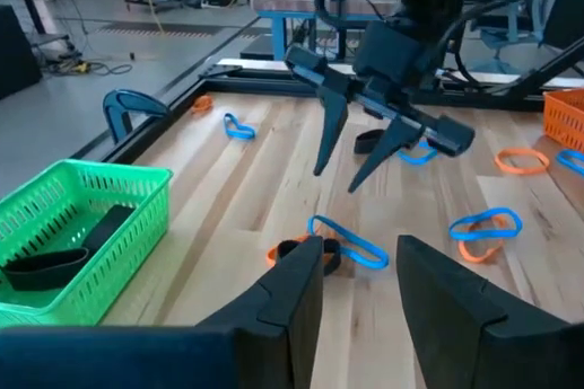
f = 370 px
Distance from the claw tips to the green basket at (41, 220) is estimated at 325 millimeters.
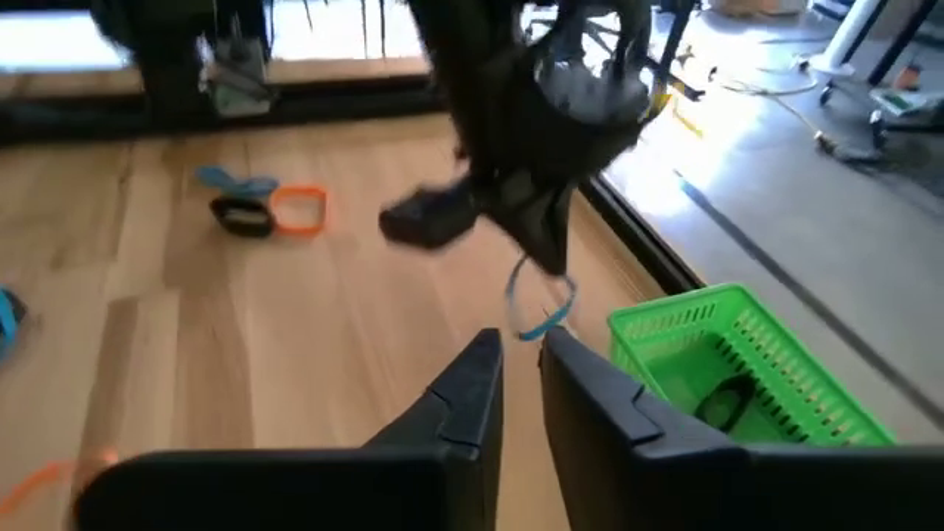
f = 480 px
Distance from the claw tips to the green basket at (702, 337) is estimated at 284 millimeters.
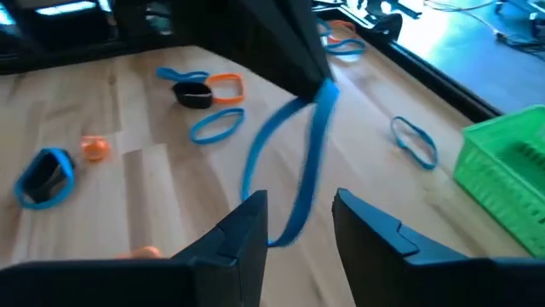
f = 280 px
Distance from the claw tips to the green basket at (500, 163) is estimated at 210 millimeters.
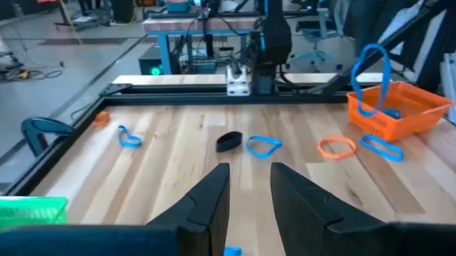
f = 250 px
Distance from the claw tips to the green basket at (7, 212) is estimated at 321 millimeters.
